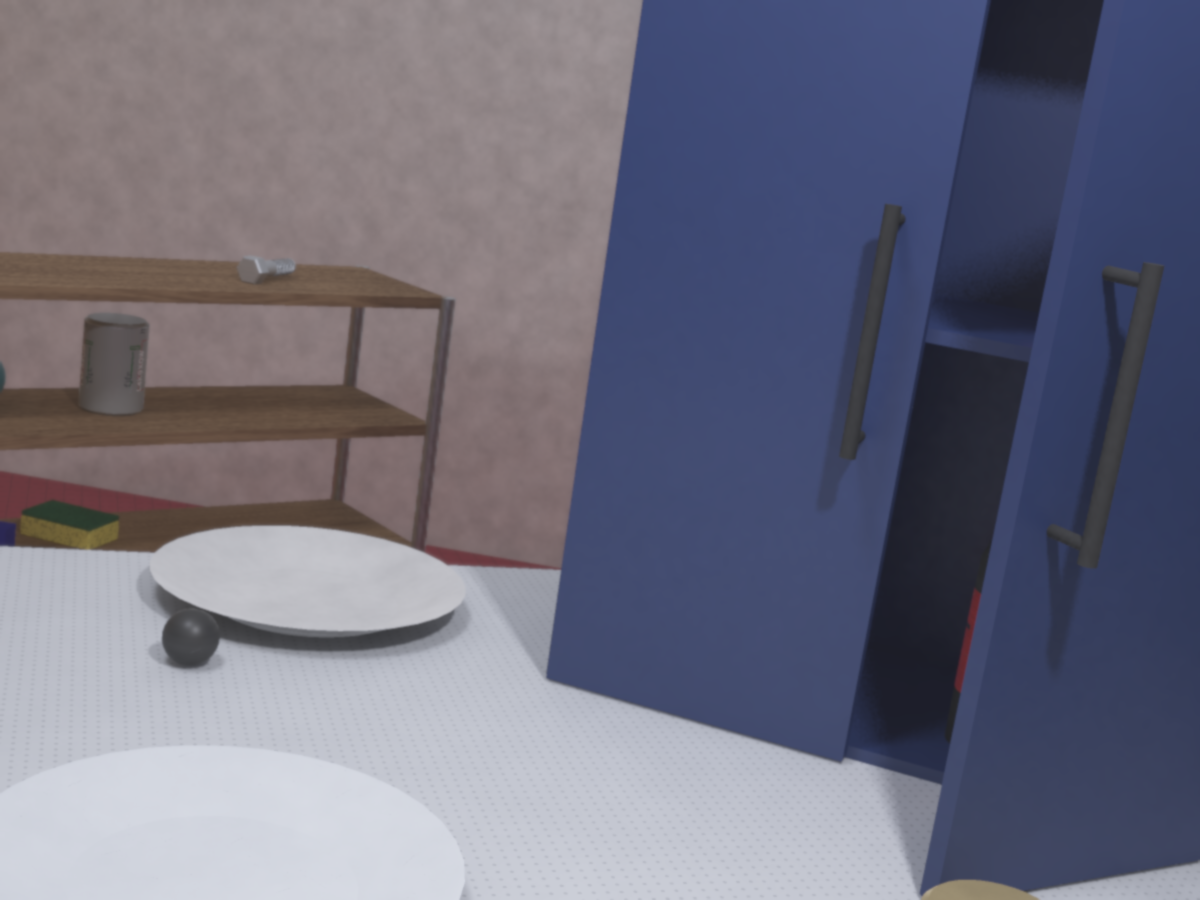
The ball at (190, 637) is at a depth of 111.7 cm.
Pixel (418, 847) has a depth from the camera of 89.7 cm.
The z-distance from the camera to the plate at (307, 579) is 133.7 cm.
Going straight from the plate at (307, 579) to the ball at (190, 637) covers 22.4 cm.
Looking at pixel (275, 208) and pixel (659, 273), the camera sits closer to pixel (659, 273).
